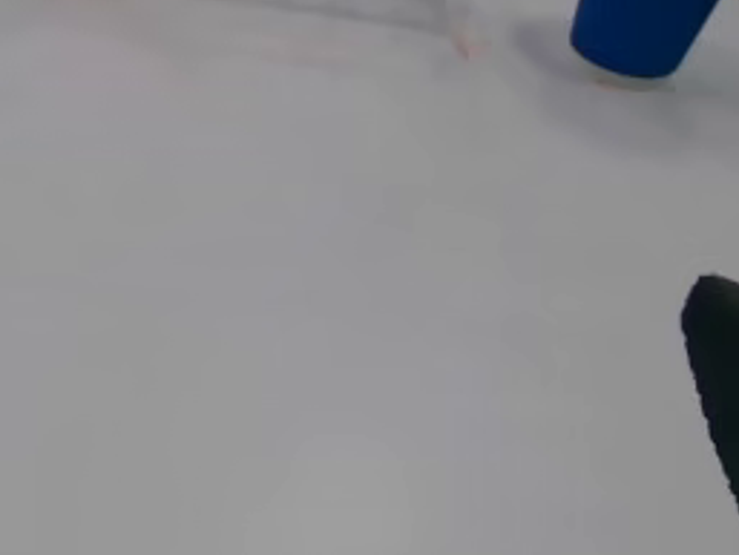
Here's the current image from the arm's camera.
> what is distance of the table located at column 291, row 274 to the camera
0.350 m
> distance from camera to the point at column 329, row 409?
0.303 m
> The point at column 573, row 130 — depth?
0.472 m
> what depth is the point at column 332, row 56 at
0.485 m
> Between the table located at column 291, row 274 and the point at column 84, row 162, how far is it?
0.103 m
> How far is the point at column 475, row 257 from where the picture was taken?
0.380 m
